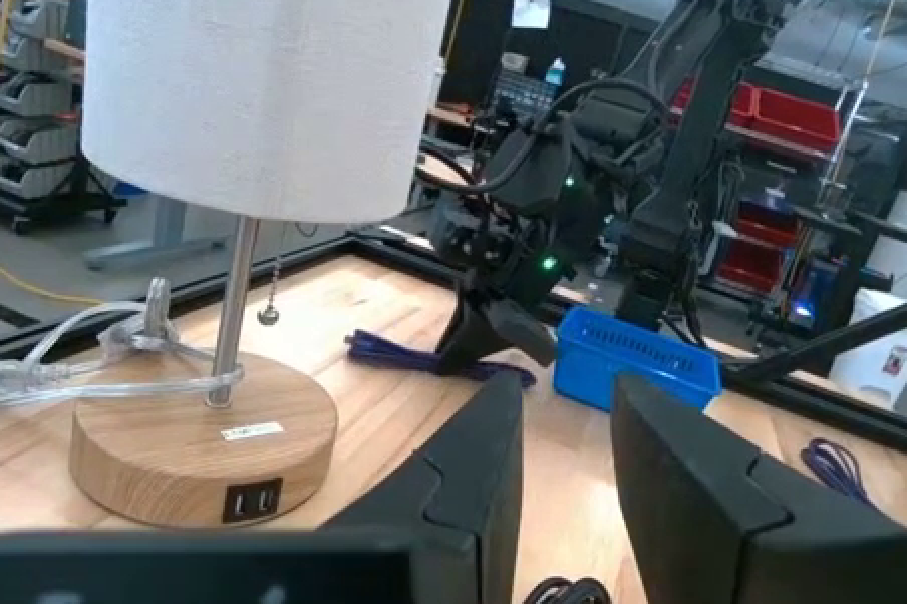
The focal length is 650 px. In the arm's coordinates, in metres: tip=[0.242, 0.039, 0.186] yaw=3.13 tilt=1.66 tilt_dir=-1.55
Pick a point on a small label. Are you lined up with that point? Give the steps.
Small label: pixel (253, 430)
Going straight down, the gripper lands: below the image
Error right in the image: about -0.110 m
Error up in the image: about 0.229 m
Image right, in the arm's axes = (cos(yaw), sin(yaw)) = (cos(3.13), sin(3.13)) = (-1.000, 0.012)
Image up, in the arm's axes = (-sin(yaw), cos(yaw)) = (-0.012, -1.000)
Move = error right * image right + error up * image up = -0.110 * (-1.000, 0.012) + 0.229 * (-0.012, -1.000) = (0.107, -0.230) m
Goal = tip + move = (0.242, 0.039) + (0.107, -0.230) = (0.349, -0.191) m
Distance to move = sqrt(0.107^2 + (-0.230)^2) = 0.254 m
Lined up (within 0.02 m)? 0.254 >= 0.02, so no
